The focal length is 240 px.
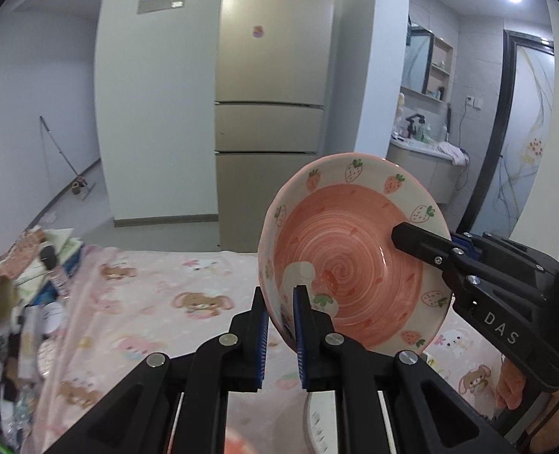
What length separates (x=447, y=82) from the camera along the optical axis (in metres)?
1.478

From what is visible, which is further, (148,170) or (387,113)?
(148,170)

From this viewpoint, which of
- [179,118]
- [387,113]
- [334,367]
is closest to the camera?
[334,367]

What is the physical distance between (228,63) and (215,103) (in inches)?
8.06

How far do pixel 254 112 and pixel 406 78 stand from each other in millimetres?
1436

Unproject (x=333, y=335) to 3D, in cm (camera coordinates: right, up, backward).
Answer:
(2.0, -3.9, -7.9)

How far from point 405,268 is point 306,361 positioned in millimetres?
122

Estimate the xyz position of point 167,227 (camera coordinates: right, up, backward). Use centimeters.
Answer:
(-89.0, -0.1, -175.7)

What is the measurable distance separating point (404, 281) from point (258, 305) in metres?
0.114

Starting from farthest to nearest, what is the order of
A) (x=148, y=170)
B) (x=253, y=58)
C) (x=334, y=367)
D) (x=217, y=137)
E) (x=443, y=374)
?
(x=148, y=170)
(x=217, y=137)
(x=253, y=58)
(x=443, y=374)
(x=334, y=367)

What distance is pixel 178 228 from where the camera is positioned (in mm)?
1763

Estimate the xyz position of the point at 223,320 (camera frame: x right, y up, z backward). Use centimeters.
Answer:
(-8.7, -14.5, -34.6)

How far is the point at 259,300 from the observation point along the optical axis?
105mm

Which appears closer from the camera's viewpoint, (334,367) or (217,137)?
(334,367)

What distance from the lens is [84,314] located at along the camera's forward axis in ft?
0.905

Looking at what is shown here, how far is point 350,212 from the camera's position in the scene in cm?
16.9

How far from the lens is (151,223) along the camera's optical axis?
1.775 meters

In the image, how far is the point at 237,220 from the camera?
1.348 m

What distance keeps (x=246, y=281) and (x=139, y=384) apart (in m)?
0.374

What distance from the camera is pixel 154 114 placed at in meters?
1.351

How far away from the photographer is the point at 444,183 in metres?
1.576

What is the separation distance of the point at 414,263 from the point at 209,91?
161.8cm

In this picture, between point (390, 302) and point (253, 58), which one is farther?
point (253, 58)
